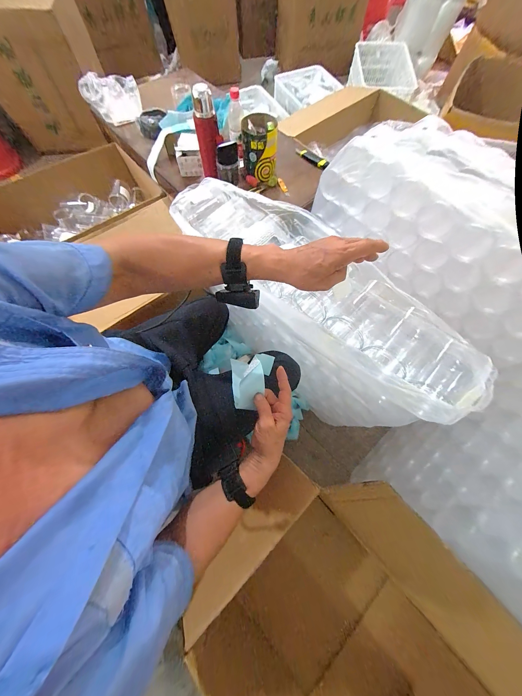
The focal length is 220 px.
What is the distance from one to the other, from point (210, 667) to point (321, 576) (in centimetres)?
54.2

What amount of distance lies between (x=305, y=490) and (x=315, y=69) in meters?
2.389

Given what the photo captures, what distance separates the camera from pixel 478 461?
0.534m

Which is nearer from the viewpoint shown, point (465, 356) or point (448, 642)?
point (465, 356)

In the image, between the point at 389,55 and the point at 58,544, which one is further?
the point at 389,55

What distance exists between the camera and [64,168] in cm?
118.8

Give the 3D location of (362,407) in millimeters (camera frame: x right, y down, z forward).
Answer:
(264, 153, 581)

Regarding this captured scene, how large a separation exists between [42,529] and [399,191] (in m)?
0.813

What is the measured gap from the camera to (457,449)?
2.025 ft

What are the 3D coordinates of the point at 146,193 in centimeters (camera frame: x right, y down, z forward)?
(-60.2, -81.1, 118.1)

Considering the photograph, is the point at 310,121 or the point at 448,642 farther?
the point at 310,121

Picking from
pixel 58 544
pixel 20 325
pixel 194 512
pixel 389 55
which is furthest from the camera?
pixel 389 55

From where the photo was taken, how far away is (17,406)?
182 mm

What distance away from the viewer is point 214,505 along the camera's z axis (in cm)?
39.3

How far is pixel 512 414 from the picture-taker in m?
0.579

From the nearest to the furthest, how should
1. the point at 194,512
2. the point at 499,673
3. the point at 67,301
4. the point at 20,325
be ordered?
the point at 20,325, the point at 67,301, the point at 194,512, the point at 499,673

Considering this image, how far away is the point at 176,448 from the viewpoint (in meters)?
0.353

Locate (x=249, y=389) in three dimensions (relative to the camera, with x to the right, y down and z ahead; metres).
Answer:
(-0.022, 0.081, 0.438)

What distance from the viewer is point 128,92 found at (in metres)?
1.065

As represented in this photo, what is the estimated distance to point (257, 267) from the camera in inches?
12.60

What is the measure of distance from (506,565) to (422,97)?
2848mm

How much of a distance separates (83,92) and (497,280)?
179.2 centimetres

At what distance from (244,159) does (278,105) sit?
3.008ft
